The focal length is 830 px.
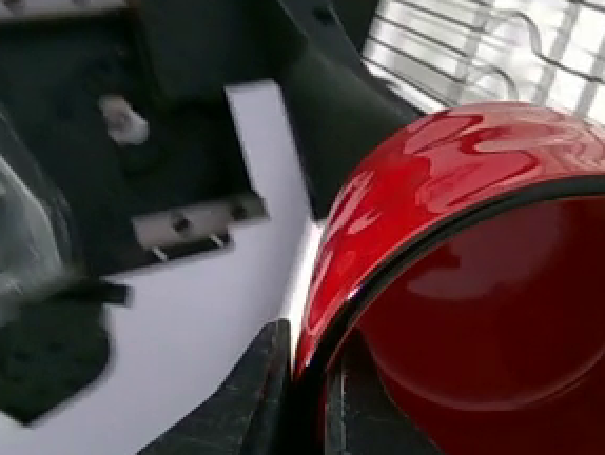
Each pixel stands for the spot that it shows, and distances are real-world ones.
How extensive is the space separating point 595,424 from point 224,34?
0.169 metres

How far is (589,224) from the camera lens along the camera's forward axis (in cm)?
18.2

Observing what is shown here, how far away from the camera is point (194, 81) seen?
268 millimetres

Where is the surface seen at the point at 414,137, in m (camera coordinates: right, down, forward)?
(0.023, -0.018, 0.166)

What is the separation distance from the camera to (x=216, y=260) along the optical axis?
2.666 feet

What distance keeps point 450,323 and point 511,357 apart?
18 mm

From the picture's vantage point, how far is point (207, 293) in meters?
0.824

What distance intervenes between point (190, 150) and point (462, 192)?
16.9 centimetres

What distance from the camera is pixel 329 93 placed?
0.793 ft

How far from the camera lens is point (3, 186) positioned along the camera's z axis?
19.1 cm

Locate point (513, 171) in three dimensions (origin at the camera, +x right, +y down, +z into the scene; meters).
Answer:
(0.032, -0.008, 0.123)

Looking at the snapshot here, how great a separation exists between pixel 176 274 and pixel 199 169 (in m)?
0.540

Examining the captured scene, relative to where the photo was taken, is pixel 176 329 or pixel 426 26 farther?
pixel 176 329

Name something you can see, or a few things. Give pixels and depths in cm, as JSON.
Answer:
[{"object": "mug wall", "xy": [601, 306], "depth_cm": 18.9}]

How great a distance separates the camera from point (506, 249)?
0.184m

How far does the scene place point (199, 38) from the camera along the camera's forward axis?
271 millimetres

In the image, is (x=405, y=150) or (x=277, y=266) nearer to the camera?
(x=405, y=150)

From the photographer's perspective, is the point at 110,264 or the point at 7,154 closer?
the point at 7,154
